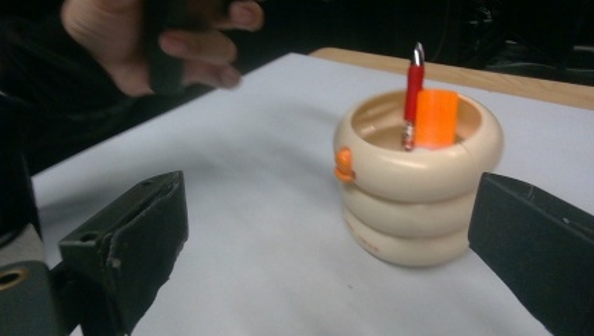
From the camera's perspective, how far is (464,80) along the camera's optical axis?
0.456 metres

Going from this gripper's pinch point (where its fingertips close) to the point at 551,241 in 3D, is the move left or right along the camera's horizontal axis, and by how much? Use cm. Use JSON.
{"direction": "right", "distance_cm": 4.3}

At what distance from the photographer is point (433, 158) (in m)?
0.163

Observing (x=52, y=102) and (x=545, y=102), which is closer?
(x=52, y=102)

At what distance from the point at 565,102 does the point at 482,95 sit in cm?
9.6

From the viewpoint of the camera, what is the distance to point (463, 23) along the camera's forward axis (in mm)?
1439

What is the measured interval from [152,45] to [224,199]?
0.165 meters

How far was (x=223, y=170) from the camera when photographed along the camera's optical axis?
361 millimetres

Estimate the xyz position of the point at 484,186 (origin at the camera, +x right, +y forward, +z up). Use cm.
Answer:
(4.8, 7.8, -0.5)

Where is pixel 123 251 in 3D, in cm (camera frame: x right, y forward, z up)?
(-3.5, 6.2, -1.7)

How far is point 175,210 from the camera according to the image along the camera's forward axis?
0.081 meters

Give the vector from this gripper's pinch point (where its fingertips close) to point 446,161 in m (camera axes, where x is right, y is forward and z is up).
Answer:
(0.071, 0.050, 0.010)

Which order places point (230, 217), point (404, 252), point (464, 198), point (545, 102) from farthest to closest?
point (545, 102), point (230, 217), point (404, 252), point (464, 198)

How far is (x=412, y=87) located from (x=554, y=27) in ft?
5.690

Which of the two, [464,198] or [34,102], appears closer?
[464,198]

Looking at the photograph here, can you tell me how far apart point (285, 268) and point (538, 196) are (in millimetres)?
198

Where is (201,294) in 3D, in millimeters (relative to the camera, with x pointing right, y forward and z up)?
(-75, 237, -99)

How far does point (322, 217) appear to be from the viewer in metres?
0.275

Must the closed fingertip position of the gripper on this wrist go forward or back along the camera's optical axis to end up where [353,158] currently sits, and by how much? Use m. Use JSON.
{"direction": "forward", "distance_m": 0.070}

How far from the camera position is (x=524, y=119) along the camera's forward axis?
325 mm

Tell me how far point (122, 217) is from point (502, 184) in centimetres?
8.8

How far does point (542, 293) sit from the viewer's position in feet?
0.203

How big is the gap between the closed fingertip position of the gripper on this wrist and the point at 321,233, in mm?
157

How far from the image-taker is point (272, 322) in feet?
0.685

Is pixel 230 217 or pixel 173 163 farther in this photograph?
pixel 173 163

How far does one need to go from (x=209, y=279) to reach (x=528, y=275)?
0.228m

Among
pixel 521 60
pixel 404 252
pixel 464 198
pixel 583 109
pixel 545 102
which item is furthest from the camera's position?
pixel 521 60
